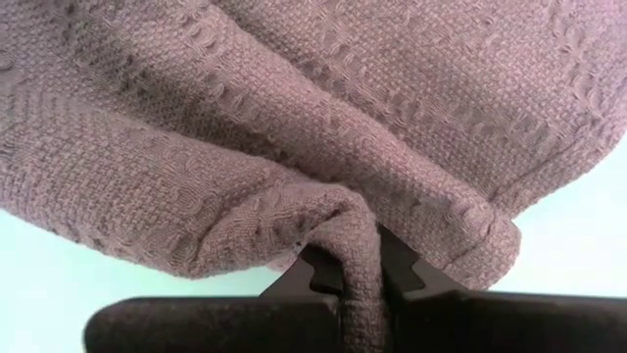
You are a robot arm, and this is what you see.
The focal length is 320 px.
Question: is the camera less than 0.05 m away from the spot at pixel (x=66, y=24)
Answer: No.

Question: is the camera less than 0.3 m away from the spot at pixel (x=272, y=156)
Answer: Yes.

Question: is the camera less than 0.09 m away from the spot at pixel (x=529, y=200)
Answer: No.

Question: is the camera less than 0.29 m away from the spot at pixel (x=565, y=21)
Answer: Yes.

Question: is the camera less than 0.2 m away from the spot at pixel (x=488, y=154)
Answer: Yes.

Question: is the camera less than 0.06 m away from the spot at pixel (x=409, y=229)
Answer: No.

